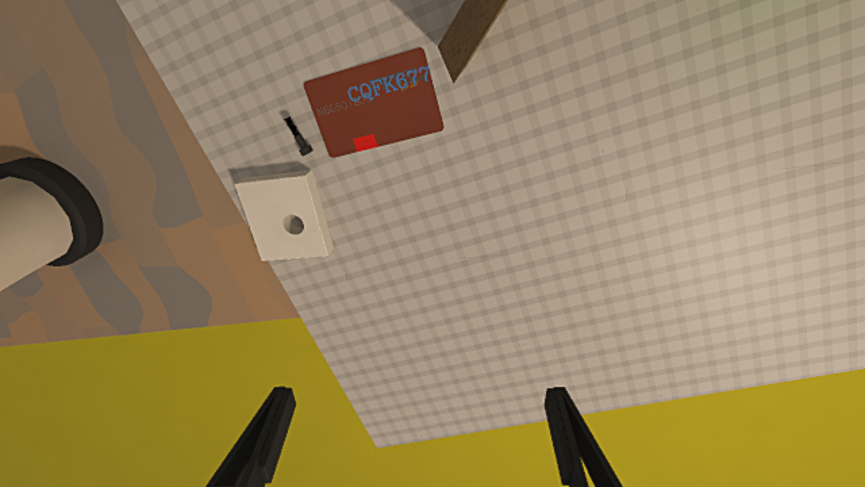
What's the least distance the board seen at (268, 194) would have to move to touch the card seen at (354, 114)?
2 cm
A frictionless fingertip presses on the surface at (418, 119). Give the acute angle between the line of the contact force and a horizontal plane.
90 deg
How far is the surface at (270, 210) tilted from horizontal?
0 deg
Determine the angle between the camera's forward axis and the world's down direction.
27 deg
